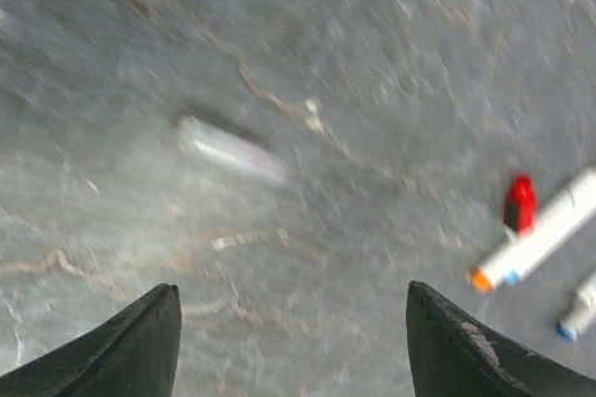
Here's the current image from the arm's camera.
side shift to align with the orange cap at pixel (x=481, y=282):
10.8 cm right
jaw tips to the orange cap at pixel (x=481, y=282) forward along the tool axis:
9.6 cm
